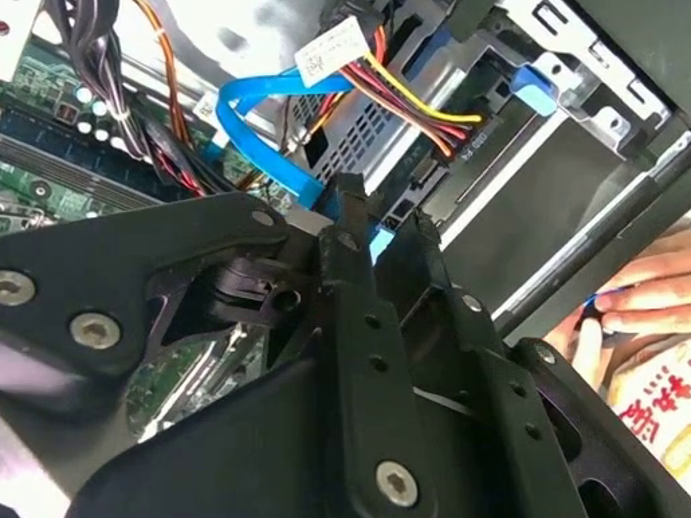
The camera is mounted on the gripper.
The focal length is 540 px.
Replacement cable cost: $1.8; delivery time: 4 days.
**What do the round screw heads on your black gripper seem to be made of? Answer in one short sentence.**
They seem to be made of metal.

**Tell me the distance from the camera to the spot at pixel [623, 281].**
439mm.

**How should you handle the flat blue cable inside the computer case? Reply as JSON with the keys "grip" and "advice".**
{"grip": "gentle", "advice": "Hold it by its connector where possible, and avoid creasing it or tugging on it."}

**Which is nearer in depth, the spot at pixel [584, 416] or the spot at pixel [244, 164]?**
The spot at pixel [584, 416].

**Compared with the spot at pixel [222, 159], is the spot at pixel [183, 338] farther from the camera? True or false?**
False.

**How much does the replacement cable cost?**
$1.8

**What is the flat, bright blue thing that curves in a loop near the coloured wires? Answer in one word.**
Cable

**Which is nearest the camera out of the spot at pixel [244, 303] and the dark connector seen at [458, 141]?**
The spot at pixel [244, 303].

